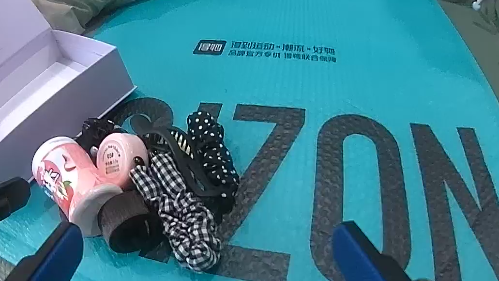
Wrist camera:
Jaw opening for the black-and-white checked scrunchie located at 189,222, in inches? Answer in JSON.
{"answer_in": 1.2}
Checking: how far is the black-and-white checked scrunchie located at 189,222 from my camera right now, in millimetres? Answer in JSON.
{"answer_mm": 200}
